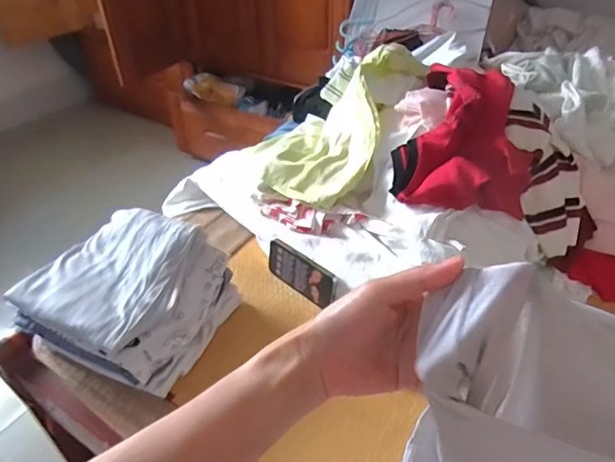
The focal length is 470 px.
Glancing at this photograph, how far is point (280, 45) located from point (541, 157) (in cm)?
105.4

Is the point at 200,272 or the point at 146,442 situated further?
the point at 200,272

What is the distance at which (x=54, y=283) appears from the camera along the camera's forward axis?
0.671 metres

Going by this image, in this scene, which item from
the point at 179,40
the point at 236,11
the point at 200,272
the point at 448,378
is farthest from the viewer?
the point at 179,40

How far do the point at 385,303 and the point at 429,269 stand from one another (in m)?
0.034

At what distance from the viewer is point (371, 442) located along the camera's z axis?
60.7 cm

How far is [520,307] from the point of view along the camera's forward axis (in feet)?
0.911

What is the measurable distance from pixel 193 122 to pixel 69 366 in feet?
4.184

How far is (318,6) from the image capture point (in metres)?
1.437

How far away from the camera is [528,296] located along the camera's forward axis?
275 mm

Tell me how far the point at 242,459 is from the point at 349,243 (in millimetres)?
524

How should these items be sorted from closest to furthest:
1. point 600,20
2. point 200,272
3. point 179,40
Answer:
point 200,272
point 600,20
point 179,40

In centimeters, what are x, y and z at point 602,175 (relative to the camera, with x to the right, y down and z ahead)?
(52.1, -9.7, 82.3)

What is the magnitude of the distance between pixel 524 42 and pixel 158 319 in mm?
1311

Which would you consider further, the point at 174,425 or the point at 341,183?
the point at 341,183

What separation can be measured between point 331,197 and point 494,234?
0.863 feet

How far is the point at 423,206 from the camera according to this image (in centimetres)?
73.8

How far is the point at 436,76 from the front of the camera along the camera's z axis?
2.778ft

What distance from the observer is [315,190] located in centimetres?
80.1

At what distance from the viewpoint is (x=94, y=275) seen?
686 millimetres

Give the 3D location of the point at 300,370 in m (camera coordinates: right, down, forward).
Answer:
(-0.004, 0.088, 0.297)

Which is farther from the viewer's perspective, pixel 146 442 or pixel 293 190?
pixel 293 190

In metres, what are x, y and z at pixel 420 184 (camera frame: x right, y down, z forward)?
(0.178, -0.074, 0.738)
